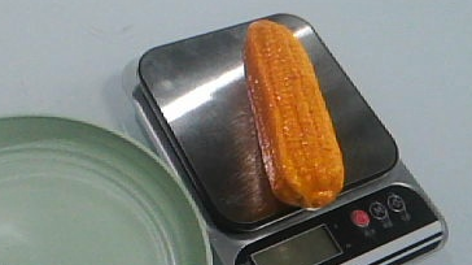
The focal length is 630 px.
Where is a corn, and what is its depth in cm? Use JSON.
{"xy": [295, 127], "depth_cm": 35.9}
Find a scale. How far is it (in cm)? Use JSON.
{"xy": [278, 251], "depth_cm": 37.6}
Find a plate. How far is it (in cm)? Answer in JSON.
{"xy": [12, 194], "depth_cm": 38.5}
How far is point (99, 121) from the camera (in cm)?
43.1
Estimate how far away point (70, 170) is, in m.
0.398
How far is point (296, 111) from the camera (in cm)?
36.6
